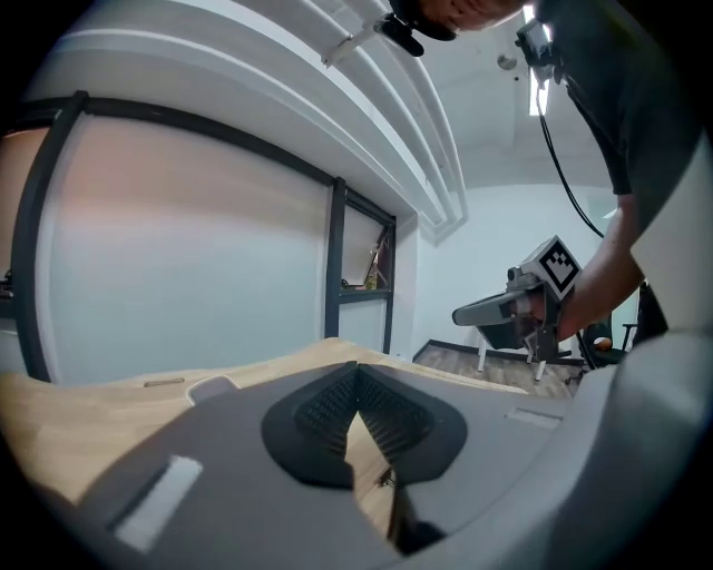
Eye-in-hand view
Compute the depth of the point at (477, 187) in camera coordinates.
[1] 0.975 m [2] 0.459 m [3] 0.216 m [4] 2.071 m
4
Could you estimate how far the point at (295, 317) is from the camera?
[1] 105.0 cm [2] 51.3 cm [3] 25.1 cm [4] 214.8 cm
1
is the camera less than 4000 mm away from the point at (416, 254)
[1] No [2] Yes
2
